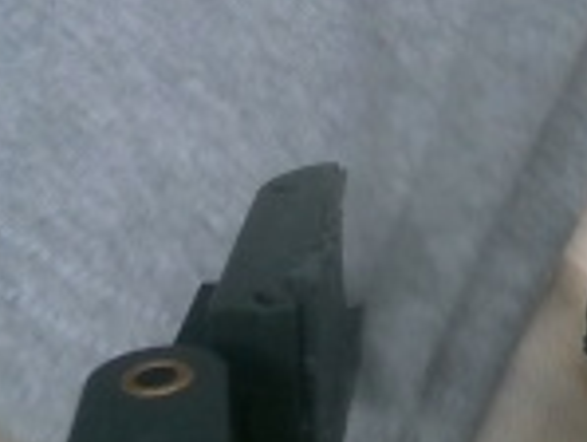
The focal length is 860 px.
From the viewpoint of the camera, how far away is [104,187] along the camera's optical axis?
112 millimetres

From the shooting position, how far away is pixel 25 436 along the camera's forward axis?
110 millimetres

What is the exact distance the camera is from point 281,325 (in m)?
0.072

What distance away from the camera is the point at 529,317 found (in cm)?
9.7

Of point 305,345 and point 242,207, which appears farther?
point 242,207

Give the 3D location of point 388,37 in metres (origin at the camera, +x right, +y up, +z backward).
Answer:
(0.013, 0.025, -0.117)

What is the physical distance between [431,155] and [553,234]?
0.018 m

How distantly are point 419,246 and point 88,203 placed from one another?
0.042 metres

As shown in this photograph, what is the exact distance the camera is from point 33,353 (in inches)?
4.44

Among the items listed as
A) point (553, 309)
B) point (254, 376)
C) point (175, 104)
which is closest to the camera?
point (254, 376)

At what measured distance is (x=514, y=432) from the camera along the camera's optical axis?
0.111m

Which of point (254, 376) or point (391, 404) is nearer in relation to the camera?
point (254, 376)

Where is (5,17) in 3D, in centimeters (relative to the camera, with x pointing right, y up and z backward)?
(-4.2, 3.0, -13.0)

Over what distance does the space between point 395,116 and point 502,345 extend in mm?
32

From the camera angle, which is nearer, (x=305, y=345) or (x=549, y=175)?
(x=305, y=345)

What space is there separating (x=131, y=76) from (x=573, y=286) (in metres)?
0.065

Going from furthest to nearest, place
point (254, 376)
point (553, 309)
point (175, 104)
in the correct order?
point (175, 104) > point (553, 309) > point (254, 376)

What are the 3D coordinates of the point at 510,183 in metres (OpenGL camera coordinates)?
(0.026, 0.004, -0.100)

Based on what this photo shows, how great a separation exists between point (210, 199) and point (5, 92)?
0.036 metres

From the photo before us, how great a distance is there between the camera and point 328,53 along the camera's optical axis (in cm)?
11.9

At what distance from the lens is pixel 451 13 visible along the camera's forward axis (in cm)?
11.6

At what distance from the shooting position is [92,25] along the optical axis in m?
0.127
